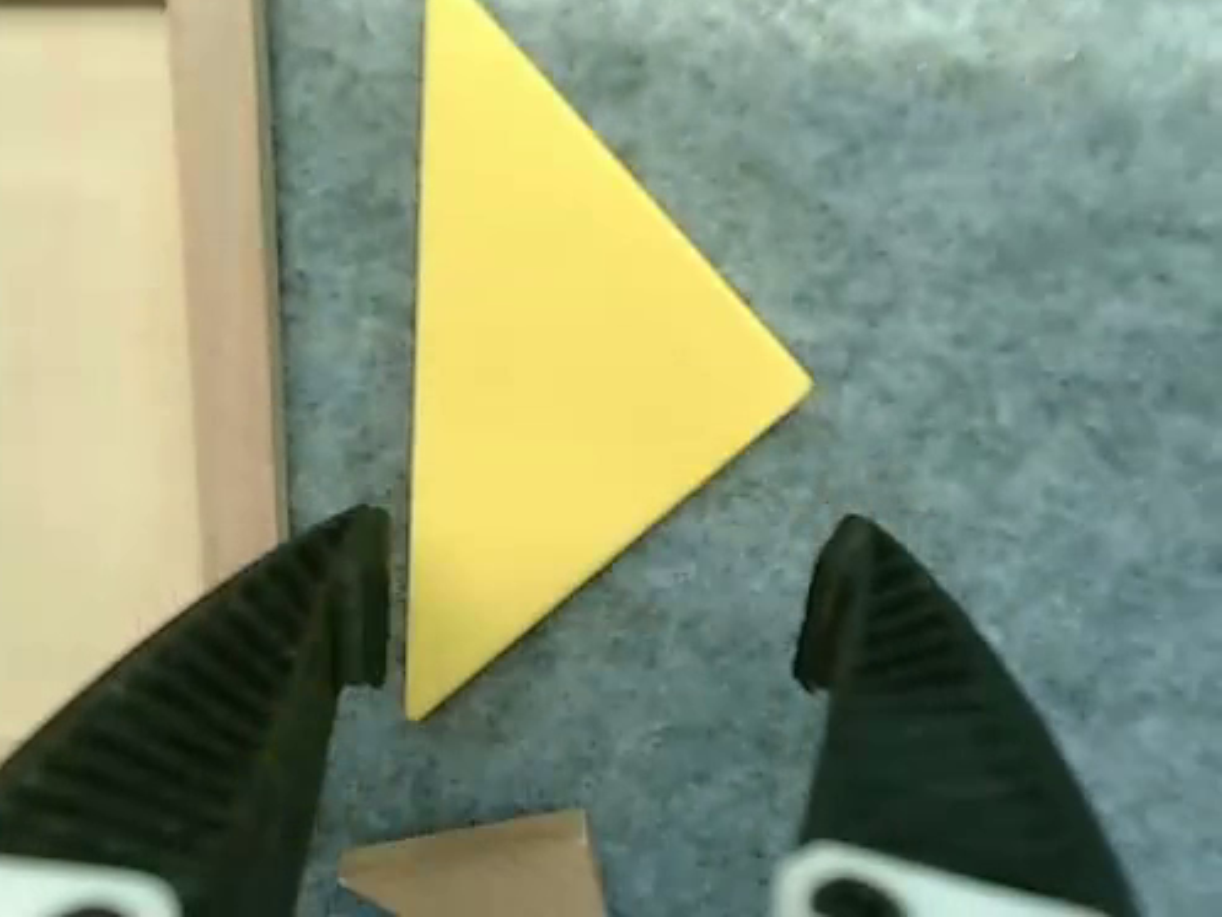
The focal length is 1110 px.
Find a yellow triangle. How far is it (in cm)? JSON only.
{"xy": [591, 365], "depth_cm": 13.8}
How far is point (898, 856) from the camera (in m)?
0.076
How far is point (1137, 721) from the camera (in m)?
0.152
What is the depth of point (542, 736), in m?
0.154
